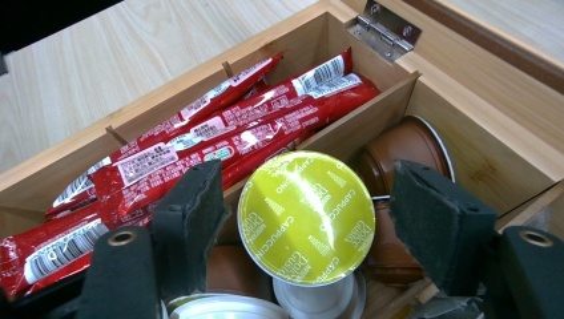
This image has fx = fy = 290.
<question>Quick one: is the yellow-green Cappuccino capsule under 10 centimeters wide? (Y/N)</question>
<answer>Y</answer>
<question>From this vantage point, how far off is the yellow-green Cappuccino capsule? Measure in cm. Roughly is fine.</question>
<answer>That's 11 centimeters.</answer>
